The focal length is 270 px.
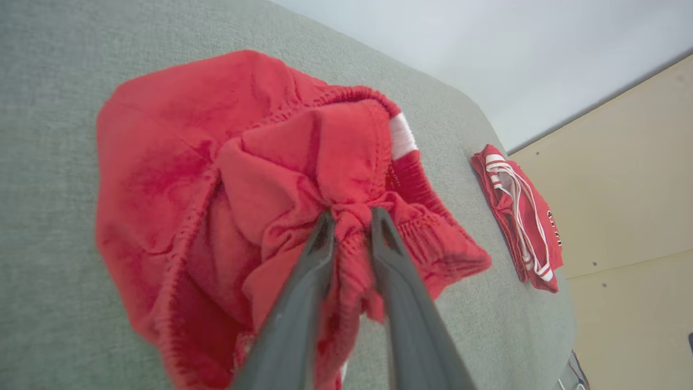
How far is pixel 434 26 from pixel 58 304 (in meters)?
0.643

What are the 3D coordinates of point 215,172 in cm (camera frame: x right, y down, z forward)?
(-5.4, -1.0, 11.2)

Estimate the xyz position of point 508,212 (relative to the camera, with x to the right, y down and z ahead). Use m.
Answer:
(0.200, 0.022, 0.323)

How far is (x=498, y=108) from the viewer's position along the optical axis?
33.94 inches

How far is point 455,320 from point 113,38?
0.975ft

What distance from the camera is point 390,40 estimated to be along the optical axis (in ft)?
1.752

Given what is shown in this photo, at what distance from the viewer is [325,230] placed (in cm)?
9.0

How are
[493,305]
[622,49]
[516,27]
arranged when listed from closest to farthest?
[493,305] < [516,27] < [622,49]

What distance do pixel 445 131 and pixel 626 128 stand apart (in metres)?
0.967

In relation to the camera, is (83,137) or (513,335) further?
(513,335)

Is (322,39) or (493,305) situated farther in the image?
(322,39)

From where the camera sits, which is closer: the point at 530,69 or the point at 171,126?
the point at 171,126

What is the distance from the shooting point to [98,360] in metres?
0.088

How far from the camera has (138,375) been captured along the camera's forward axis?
9.3 centimetres

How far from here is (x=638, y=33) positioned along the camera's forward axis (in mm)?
675

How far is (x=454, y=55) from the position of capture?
616 mm

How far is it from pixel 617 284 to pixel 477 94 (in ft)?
2.705

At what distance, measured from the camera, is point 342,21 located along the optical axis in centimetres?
47.2

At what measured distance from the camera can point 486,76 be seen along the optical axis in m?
0.710

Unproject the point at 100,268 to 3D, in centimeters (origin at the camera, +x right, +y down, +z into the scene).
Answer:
(-9.7, 2.9, 10.1)

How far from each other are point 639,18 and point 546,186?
0.610m

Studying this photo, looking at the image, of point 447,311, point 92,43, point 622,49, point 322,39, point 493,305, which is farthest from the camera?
point 622,49

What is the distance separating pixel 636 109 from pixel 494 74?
1.860ft
